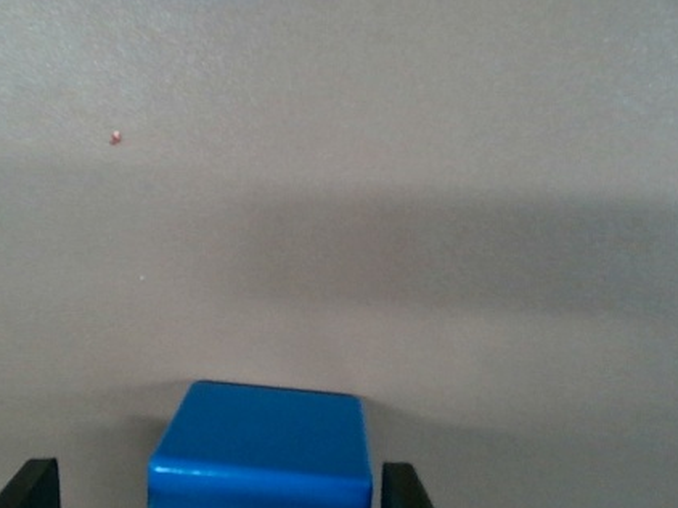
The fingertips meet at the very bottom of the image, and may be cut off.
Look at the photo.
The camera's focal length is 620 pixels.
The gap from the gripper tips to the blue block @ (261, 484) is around 3.0 cm.
